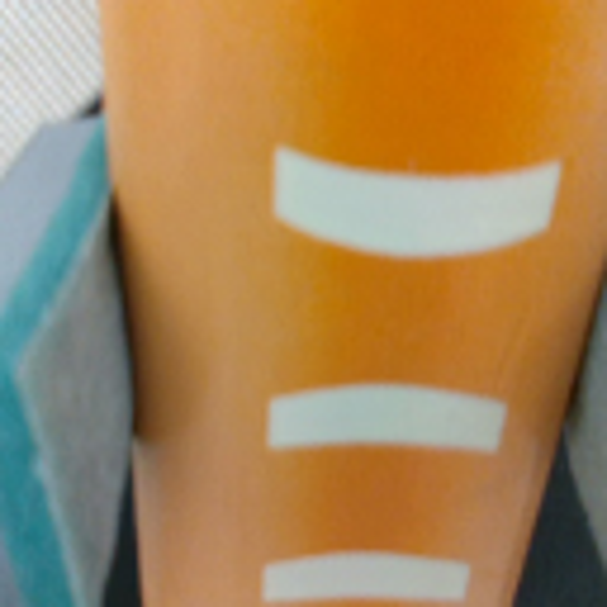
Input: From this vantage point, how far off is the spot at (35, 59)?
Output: Approx. 13.0 cm
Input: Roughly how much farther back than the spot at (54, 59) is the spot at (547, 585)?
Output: Approx. 4.0 cm
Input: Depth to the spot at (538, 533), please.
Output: Approx. 16.6 cm
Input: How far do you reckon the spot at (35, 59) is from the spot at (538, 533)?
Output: Approx. 15.9 cm
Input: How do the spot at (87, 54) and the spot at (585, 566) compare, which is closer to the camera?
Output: The spot at (87, 54)
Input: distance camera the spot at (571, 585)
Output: Approx. 17.1 cm
